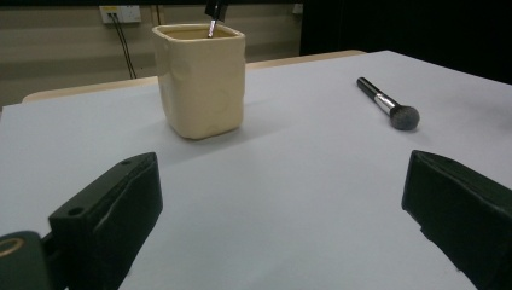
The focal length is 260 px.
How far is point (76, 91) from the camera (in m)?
0.45
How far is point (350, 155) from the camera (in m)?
0.29
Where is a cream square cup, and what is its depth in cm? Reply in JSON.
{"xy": [199, 61], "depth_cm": 24.5}
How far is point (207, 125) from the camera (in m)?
0.29
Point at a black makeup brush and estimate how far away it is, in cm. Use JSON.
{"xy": [403, 115], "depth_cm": 33.4}
